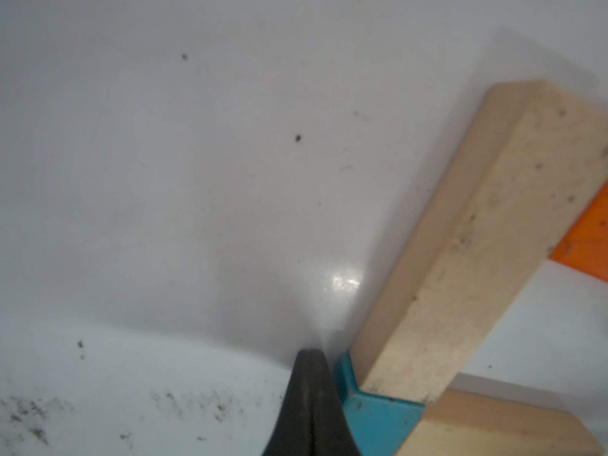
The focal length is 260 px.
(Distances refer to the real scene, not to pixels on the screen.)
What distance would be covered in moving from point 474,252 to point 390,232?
0.070ft

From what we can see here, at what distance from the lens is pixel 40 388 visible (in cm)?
9.6

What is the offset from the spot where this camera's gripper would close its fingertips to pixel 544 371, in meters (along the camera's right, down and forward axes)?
(0.096, 0.007, 0.007)

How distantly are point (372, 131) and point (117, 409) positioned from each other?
13.2 centimetres

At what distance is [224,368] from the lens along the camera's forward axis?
0.10 meters

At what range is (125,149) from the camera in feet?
0.21

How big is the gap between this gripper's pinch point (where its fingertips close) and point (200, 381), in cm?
4.2

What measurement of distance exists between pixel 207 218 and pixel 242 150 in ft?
0.07

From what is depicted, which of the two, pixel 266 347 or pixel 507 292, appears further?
pixel 266 347

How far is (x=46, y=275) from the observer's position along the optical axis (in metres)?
0.08

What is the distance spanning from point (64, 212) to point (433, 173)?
99mm

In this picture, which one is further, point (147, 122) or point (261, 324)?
point (261, 324)

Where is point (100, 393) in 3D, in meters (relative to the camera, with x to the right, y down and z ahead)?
(-0.076, 0.058, 0.099)

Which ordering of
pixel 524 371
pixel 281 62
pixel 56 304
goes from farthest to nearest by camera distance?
1. pixel 524 371
2. pixel 56 304
3. pixel 281 62

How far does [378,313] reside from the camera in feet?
0.27

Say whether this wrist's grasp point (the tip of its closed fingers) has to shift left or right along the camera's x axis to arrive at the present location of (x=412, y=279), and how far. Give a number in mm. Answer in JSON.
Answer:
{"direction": "right", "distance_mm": 27}

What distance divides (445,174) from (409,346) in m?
0.05

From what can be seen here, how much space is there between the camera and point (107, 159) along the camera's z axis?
0.211 feet

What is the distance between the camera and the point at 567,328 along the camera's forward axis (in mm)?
93

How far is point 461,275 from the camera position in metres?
0.07

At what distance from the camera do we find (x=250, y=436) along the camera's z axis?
0.371ft

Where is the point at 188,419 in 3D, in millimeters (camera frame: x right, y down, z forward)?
(-47, 73, 107)

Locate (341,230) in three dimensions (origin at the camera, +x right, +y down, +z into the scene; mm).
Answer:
(11, 0, 74)

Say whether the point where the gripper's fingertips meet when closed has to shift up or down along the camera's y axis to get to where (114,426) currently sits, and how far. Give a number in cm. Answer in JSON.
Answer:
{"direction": "down", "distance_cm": 2.7}

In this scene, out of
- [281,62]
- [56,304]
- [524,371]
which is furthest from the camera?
[524,371]

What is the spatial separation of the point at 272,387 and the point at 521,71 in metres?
0.12

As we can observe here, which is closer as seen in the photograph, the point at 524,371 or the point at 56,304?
the point at 56,304
